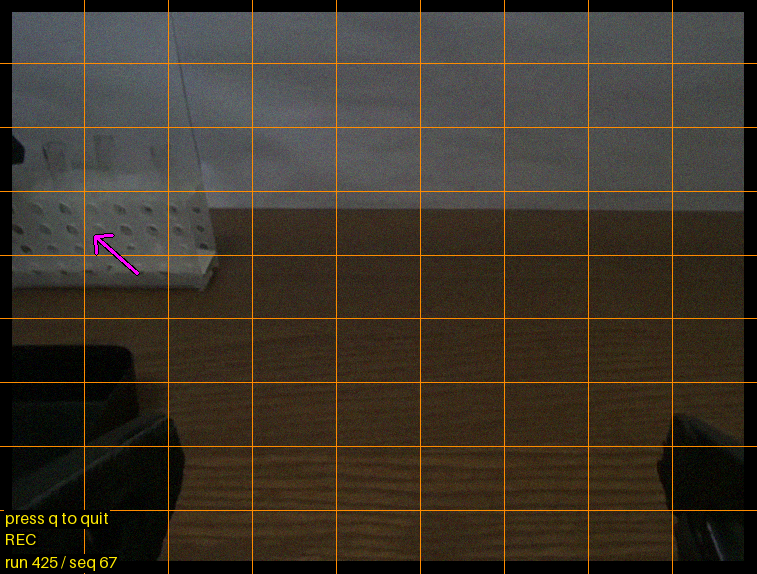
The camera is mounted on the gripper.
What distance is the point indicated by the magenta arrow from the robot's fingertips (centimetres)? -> 43.4 centimeters
